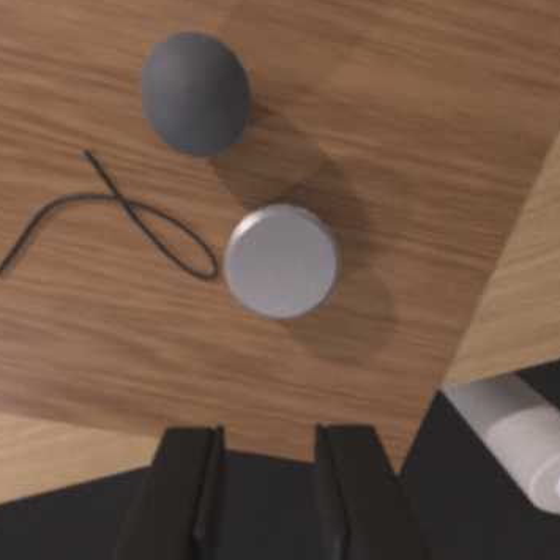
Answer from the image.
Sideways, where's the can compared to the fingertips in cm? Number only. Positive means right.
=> 1.0
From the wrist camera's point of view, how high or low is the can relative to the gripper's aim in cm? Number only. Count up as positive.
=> 1.1
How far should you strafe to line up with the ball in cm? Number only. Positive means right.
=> -3.8
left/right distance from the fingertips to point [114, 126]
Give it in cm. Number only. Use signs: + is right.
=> -11.0
